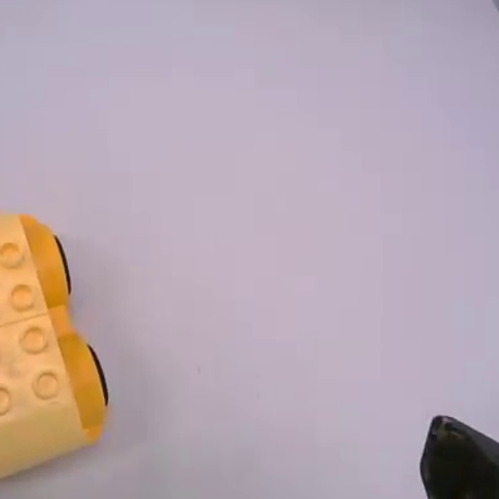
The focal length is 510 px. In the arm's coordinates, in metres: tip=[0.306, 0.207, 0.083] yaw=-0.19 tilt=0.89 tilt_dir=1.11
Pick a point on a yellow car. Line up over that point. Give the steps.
Yellow car: pixel (9, 347)
Where the gripper would land: (83, 464)
Gap right in the image ≈ -0.033 m
Gap up in the image ≈ 0.035 m
Image right, in the arm's axes = (cos(yaw), sin(yaw)) = (cos(-0.19), sin(-0.19)) = (0.982, -0.189)
Image up, in the arm's axes = (-sin(yaw), cos(yaw)) = (0.189, 0.982)
Move = gap right * image right + gap up * image up = -0.033 * (0.982, -0.189) + 0.035 * (0.189, 0.982) = (-0.026, 0.041) m
Target = tip + move = (0.306, 0.207) + (-0.026, 0.041) = (0.280, 0.248) m
Length of the move = sqrt((-0.026)^2 + 0.041^2) = 0.049 m
Lined up to begin with (within 0.02 m)? 0.049 >= 0.02, so no
